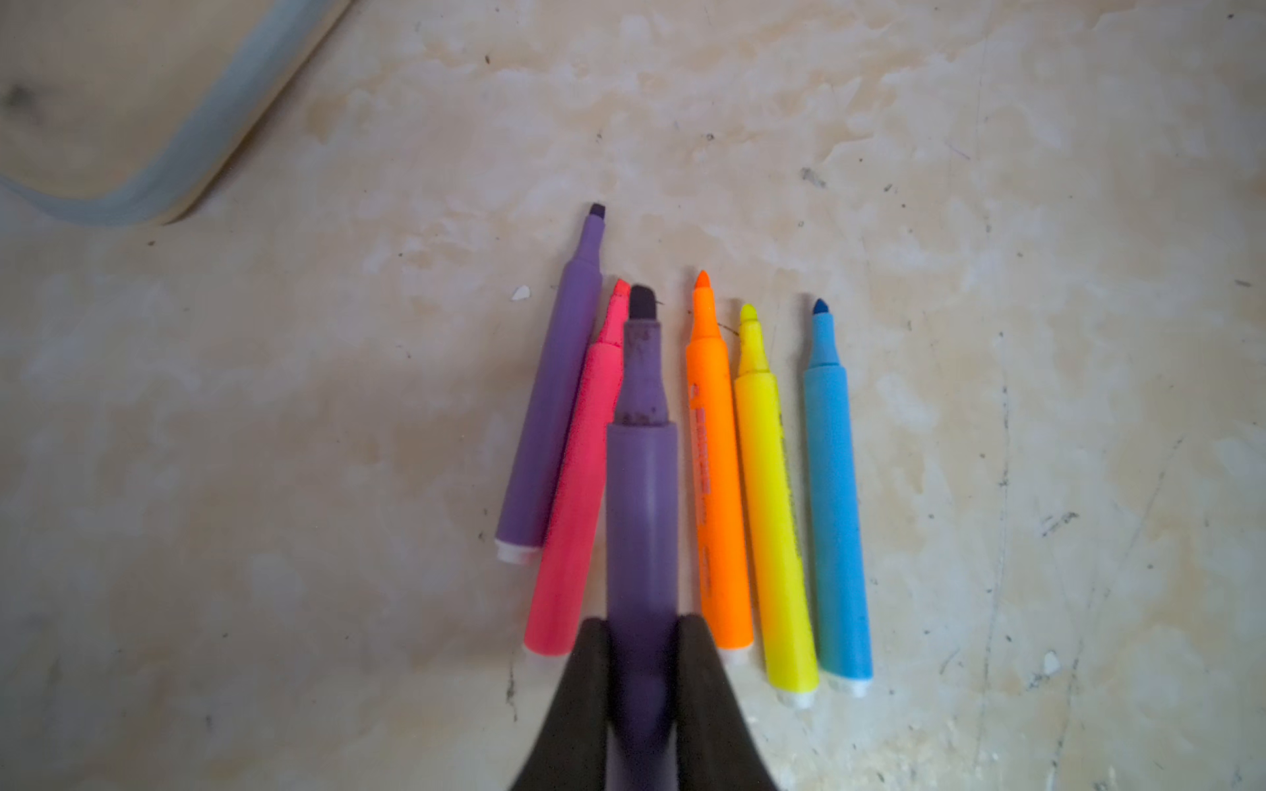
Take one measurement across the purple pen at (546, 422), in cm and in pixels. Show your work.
True size ≈ 12.1 cm
Edge pixels: (513, 562), (599, 204)
Size in the image = √((599 − 513)² + (562 − 204)²) = 368 px
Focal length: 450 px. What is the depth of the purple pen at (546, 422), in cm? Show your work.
Distance from the camera = focal length × true size ÷ size in the image = 450 × 12.1 ÷ 368 = 14.8 cm
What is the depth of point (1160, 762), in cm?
14.5
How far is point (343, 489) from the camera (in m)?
0.153
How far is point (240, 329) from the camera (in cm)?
16.2
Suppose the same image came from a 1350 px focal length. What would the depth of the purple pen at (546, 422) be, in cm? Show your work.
Distance from the camera = focal length × true size ÷ size in the image = 1350 × 12.1 ÷ 368 = 44.4 cm
